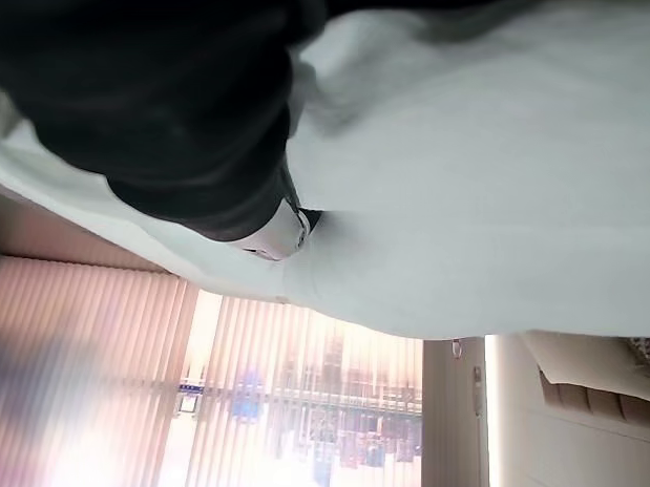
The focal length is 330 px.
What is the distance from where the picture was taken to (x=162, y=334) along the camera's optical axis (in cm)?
203.7

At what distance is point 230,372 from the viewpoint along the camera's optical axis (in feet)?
6.750

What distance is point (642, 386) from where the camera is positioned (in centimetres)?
101.0

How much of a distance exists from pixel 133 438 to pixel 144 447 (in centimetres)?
8.3

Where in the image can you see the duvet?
[493,200]

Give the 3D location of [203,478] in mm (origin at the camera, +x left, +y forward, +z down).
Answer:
(720, 1866, 1387)

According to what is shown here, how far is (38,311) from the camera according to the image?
193.5cm

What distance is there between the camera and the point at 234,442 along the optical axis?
6.403 ft

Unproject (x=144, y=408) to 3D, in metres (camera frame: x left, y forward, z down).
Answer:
(1.087, 1.902, 0.995)

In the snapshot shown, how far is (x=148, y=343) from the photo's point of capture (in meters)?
2.006

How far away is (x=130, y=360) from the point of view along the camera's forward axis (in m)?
1.960

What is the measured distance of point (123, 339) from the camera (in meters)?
1.985
